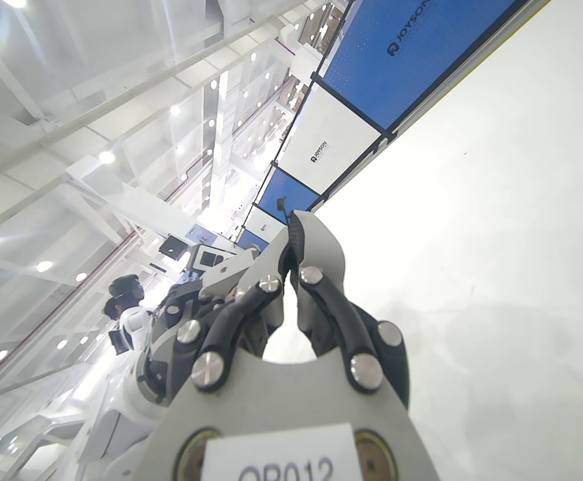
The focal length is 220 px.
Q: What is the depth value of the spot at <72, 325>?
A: Approx. 23.5ft.
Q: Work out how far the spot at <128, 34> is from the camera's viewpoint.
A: Approx. 17.2ft.
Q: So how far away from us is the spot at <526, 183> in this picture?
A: Approx. 0.5ft.
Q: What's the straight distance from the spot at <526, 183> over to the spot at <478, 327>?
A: Approx. 0.4ft.
